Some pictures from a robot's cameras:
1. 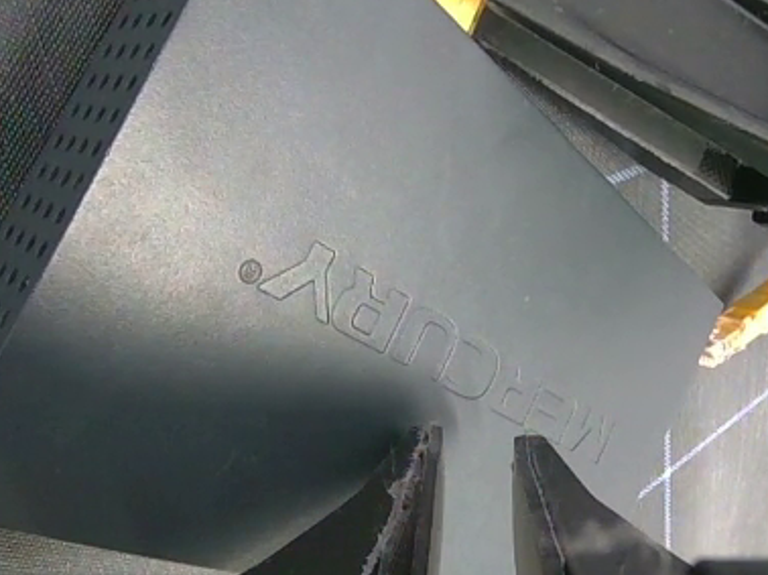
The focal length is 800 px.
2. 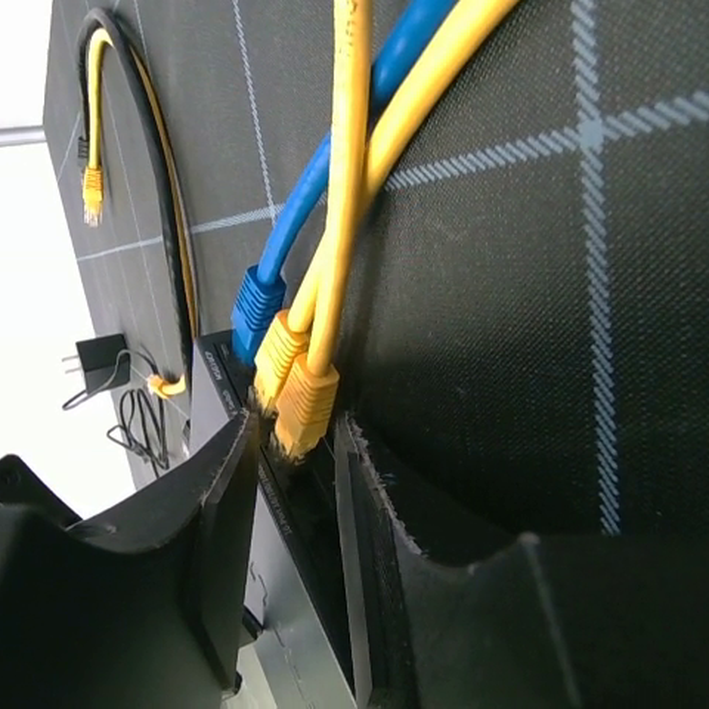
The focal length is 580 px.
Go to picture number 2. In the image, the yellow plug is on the left.
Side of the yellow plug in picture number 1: right.
